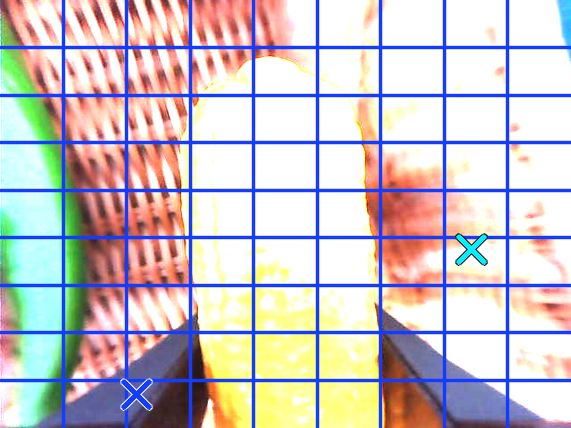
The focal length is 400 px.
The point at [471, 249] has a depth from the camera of 12 cm.
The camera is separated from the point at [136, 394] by 7 cm.
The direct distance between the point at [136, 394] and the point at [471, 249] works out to 10 cm.
